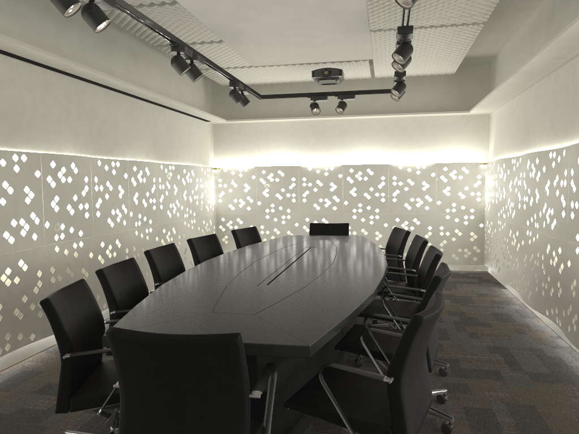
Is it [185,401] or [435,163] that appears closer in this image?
[185,401]

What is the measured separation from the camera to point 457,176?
636 cm

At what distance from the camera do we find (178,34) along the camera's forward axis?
14.4ft

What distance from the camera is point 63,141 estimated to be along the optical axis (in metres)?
3.82

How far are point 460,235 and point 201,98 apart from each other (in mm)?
3826

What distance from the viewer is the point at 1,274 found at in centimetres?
312

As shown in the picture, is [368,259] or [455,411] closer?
[455,411]

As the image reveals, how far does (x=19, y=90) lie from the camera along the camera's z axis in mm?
3371

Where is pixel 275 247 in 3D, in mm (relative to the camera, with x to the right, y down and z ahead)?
(-113, 247, 4100)

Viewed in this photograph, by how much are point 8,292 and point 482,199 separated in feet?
17.4

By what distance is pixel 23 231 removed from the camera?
3408mm

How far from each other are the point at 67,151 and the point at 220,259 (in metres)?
1.53

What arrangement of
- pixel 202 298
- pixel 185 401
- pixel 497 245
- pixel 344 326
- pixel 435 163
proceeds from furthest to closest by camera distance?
pixel 435 163 > pixel 497 245 > pixel 202 298 > pixel 344 326 > pixel 185 401

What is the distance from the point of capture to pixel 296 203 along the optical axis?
268 inches

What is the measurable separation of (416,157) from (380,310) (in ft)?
12.8

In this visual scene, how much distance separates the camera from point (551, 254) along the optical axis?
3.72m

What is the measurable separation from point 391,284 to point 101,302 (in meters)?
2.42

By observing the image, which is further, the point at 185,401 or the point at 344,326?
the point at 344,326

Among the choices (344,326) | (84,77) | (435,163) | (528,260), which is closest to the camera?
(344,326)

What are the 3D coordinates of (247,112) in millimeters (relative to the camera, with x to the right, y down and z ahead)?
(-579, -1454, 6987)

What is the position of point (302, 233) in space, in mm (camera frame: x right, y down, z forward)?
(180, 219, 6810)

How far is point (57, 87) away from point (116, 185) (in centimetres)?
100

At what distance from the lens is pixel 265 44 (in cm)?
353
